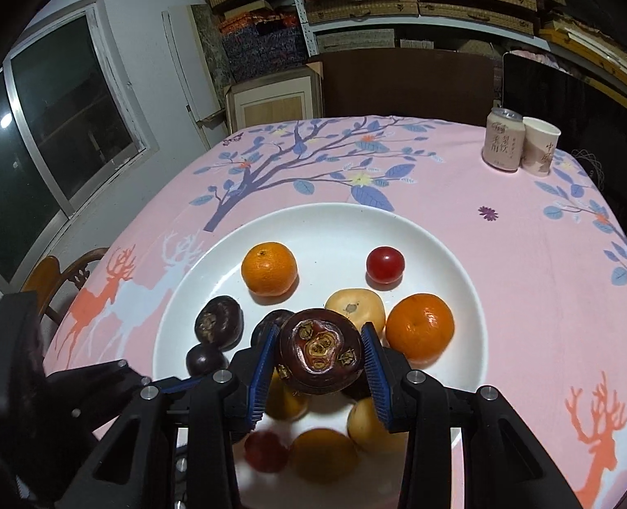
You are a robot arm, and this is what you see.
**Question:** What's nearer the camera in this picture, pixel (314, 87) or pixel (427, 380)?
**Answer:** pixel (427, 380)

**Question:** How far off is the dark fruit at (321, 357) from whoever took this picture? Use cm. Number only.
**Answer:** 10.3

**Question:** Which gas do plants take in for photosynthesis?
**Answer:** Carbon dioxide

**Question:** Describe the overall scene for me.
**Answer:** A two-fingered gripper is holding a dark, round, shiny item above a big round dish of assorted produce, on a table with a printed cover. A can and a cup stand near the back of the table. Behind it are a window on the left and cluttered shelving along the back.

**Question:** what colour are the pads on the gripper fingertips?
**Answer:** The fingertip pads are blue.

